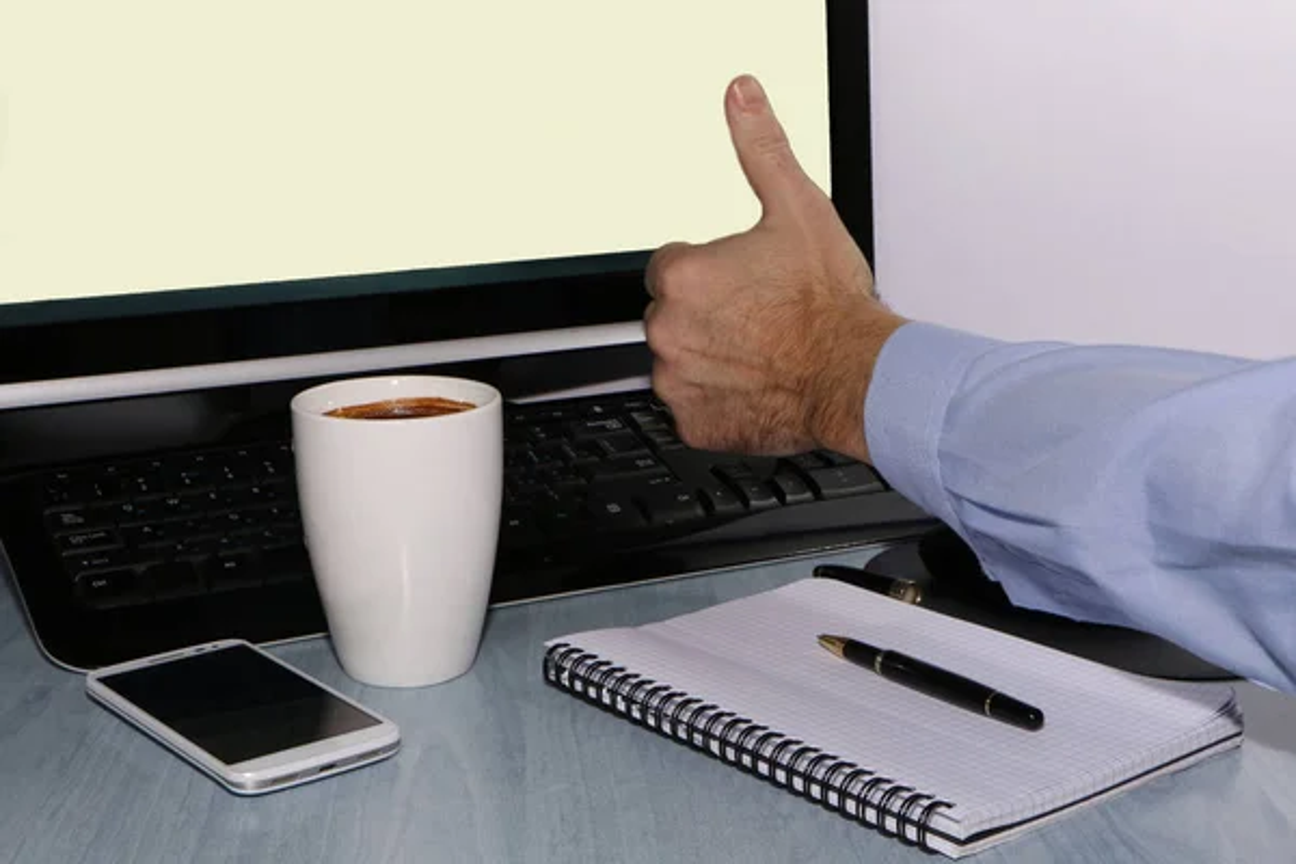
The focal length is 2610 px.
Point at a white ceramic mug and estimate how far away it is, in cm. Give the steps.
Location: (400, 523)
Endpoints: (392, 376), (411, 685)
Size in the image = √((411 - 392)² + (685 - 376)²) = 310 px
Actual size ≈ 11.5 cm
Distance = focal length · actual size / size in the image = 2610 · 11.5 / 310 = 96.8 cm
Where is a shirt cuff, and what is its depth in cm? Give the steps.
Location: (916, 409)
Endpoints: (908, 497), (927, 325)
Size in the image = √((927 - 908)² + (497 - 325)²) = 173 px
Actual size ≈ 6.4 cm
Distance = focal length · actual size / size in the image = 2610 · 6.4 / 173 = 96.6 cm
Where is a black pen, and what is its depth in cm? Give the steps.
Location: (936, 683)
Endpoints: (819, 638), (1042, 722)
Size in the image = √((1042 - 819)² + (722 - 638)²) = 238 px
Actual size ≈ 8.5 cm
Distance = focal length · actual size / size in the image = 2610 · 8.5 / 238 = 93.2 cm
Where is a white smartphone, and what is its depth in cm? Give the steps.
Location: (245, 716)
Endpoints: (87, 677), (394, 752)
Size in the image = √((394 - 87)² + (752 - 677)²) = 316 px
Actual size ≈ 11.3 cm
Distance = focal length · actual size / size in the image = 2610 · 11.3 / 316 = 93.3 cm
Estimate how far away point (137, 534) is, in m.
1.043
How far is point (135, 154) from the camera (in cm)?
111.4
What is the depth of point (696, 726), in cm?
91.9
